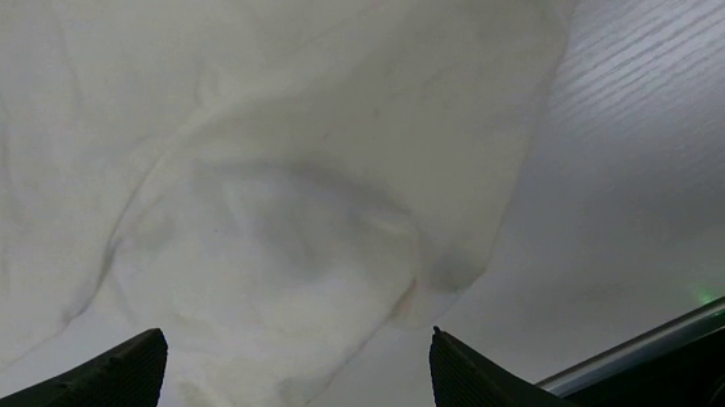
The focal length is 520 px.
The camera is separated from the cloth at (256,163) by 19.2 centimetres.
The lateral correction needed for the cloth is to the left.
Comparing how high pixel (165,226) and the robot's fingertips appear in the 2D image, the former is higher.
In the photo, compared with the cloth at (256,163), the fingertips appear lower.
